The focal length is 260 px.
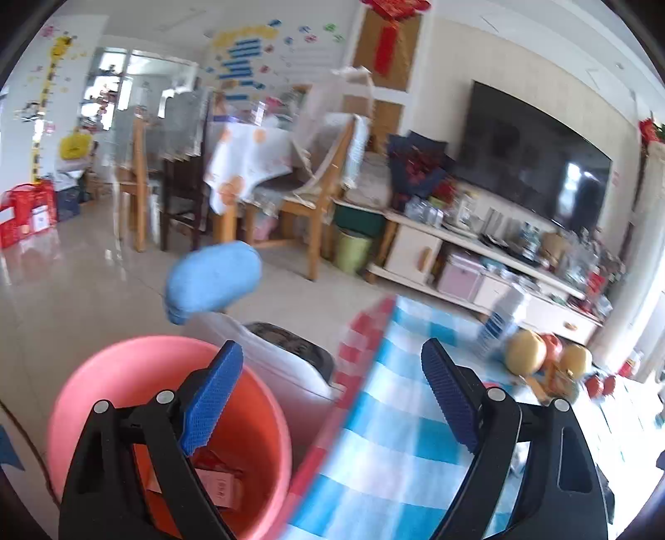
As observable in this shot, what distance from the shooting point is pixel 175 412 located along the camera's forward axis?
6.1 cm

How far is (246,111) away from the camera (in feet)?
3.371

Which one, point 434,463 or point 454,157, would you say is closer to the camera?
point 434,463

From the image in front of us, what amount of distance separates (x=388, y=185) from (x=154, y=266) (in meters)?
1.417

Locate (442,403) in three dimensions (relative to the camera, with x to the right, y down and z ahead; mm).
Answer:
(42, 50, 84)

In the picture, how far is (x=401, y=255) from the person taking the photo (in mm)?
1383

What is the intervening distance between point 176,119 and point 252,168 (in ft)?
1.592

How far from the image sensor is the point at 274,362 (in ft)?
0.861

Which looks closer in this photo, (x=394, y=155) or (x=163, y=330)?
(x=163, y=330)

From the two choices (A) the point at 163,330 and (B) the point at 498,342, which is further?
(A) the point at 163,330

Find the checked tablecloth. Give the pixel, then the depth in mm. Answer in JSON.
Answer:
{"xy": [399, 436], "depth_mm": 217}

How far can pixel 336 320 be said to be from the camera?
1.161 m

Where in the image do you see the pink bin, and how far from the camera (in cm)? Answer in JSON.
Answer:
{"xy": [128, 370], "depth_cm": 17.5}

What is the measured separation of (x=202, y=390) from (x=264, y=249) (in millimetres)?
1662

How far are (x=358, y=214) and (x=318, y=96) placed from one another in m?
0.715

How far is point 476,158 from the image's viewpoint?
126.5cm

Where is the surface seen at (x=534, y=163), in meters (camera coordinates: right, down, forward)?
(1.264, -0.703, 1.127)

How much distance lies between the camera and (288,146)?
1122 millimetres

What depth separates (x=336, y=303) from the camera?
1.280m
